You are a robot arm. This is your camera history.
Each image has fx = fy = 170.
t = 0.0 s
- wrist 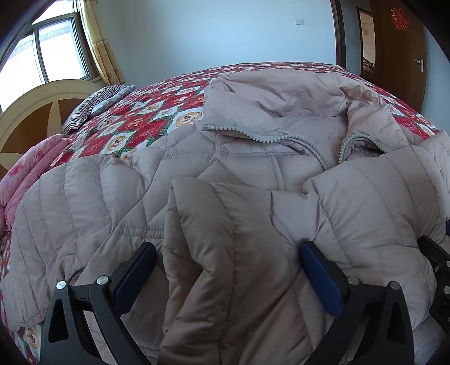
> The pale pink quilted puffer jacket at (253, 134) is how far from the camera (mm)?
140 mm
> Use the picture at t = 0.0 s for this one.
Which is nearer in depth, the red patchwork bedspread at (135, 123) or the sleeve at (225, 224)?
the sleeve
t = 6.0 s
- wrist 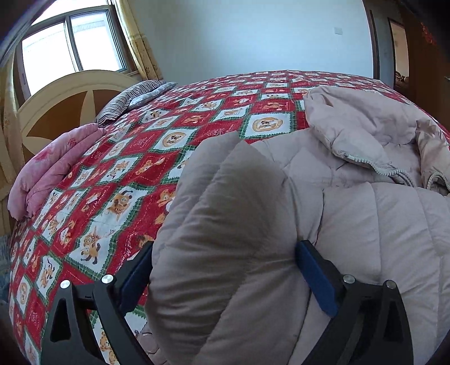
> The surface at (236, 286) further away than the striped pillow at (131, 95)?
nope
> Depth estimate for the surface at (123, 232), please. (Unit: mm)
171 mm
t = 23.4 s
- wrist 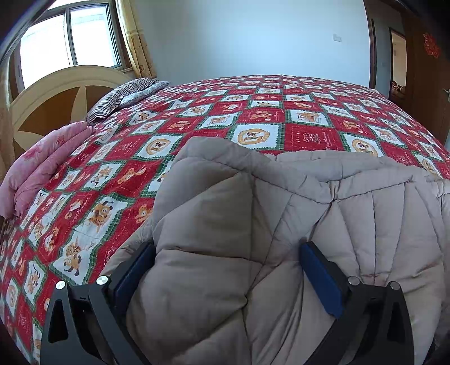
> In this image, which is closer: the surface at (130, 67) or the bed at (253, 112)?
the bed at (253, 112)
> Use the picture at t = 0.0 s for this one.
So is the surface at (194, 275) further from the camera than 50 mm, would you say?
yep
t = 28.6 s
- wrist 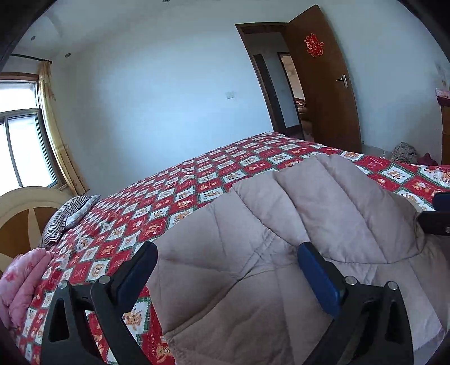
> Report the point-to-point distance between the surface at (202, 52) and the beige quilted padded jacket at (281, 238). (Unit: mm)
2282 mm
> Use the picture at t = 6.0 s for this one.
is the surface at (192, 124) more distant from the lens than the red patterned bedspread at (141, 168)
yep
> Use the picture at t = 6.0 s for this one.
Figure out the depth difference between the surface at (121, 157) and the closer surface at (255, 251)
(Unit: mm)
242 mm
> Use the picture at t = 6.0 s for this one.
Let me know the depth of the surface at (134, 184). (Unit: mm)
238 mm
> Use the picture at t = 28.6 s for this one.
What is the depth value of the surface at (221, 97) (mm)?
1837 mm
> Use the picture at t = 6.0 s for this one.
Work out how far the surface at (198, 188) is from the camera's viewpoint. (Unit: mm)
92 mm
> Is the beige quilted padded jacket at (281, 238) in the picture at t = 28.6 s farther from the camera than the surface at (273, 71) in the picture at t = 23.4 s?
nope
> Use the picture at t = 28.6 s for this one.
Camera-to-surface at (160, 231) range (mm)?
421 mm
